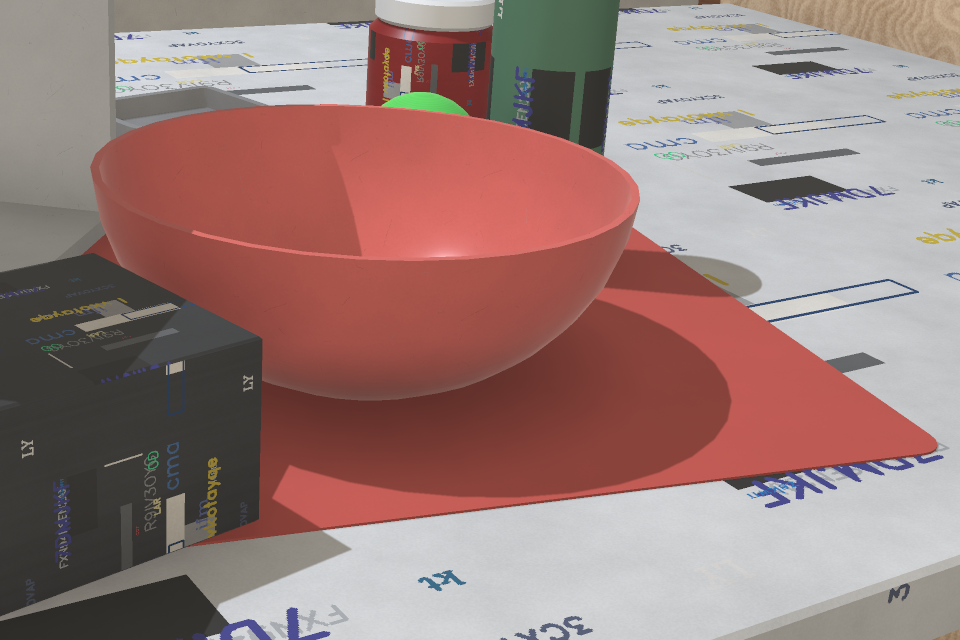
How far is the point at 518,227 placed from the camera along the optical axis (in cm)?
63.0

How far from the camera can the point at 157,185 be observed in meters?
0.60

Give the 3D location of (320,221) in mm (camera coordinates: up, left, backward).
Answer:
(41, 67, -644)

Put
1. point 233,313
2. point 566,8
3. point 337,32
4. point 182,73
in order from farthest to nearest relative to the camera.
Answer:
point 337,32 > point 182,73 > point 566,8 > point 233,313

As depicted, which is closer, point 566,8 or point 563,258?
point 563,258

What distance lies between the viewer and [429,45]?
0.77 metres

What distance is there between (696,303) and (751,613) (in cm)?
24.8

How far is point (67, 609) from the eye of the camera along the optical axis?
411mm

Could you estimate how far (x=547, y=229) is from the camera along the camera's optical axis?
61.9 centimetres

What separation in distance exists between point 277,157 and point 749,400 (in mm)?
220

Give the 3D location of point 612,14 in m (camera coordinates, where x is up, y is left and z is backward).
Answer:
(0.128, -0.056, -0.646)

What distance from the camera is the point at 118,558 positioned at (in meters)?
0.43

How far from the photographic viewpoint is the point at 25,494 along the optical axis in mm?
397

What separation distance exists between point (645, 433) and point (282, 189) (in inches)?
7.79

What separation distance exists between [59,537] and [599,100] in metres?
0.33

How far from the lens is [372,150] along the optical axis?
652 mm

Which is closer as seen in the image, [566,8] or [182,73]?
[566,8]
